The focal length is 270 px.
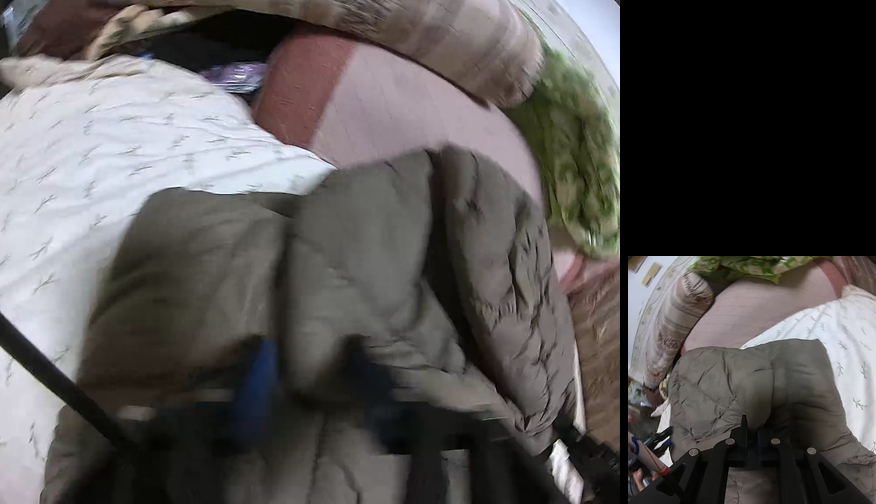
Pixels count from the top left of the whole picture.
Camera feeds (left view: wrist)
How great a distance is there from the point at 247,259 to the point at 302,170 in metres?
0.210

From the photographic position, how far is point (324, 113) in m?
0.331

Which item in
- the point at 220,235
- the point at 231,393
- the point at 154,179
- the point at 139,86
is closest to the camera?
the point at 231,393

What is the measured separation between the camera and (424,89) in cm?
30.8

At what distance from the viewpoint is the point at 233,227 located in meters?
0.139

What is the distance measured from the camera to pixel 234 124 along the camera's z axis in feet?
1.060

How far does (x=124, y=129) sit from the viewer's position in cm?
23.3

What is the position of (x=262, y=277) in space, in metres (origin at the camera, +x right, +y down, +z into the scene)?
(-0.023, 0.012, 0.127)

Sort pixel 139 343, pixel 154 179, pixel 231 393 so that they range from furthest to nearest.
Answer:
pixel 154 179 → pixel 139 343 → pixel 231 393

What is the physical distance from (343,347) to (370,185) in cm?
10.2

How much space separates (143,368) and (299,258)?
0.089 meters

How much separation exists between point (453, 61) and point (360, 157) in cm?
20.8

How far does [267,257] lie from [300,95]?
0.952 feet

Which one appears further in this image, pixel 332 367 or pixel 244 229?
pixel 244 229

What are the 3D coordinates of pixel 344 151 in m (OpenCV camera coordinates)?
(0.048, -0.140, 0.359)

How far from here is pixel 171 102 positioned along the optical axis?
281mm

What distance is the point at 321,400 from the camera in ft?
0.320

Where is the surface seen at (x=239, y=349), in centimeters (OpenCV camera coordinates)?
(-3.0, 4.1, 10.6)

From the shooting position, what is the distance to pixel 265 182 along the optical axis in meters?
0.275

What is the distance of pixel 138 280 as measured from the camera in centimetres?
11.8

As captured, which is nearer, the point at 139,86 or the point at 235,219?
the point at 235,219

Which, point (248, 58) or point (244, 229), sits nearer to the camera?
point (244, 229)
